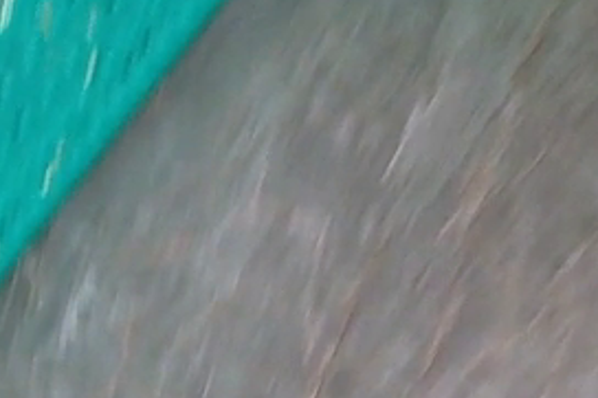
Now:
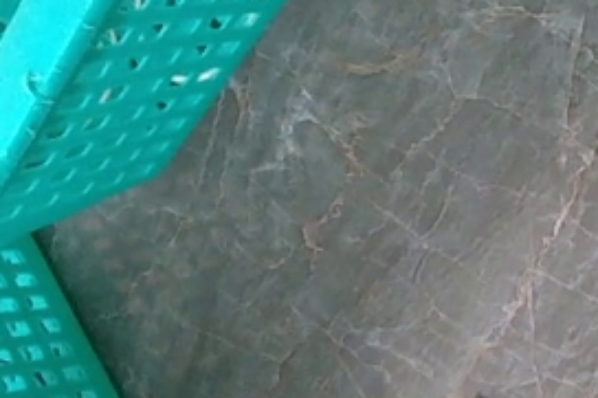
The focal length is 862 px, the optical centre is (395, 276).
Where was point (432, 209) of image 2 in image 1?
[193, 395]
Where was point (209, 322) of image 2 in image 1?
out of view
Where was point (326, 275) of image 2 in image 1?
out of view
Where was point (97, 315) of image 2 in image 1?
out of view
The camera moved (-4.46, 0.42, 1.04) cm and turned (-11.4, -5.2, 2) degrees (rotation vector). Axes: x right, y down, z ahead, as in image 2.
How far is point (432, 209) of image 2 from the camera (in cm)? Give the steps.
Same point in image 1: (193, 395)
Lens distortion: small
Without the rotation = (193, 395) rotated by (11.4, 5.2, -2) degrees = (277, 228)
Disparity in x = 277 - 432 = -155 px
Pixels from centre = 277 - 395 = -118 px
Depth = (focal length × move right - pixels from centre × move ahead) / disparity = (862 × (-4.46) - (-118) × 1.04) / (-155) = (-3844.52 - (-122.72)) / (-155) = -3721.8 / (-155) = 24.0 cm
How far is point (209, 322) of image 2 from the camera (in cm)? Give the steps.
Same point in image 1: out of view, so can't triangulate
Estimated depth ≈ 29.9 cm
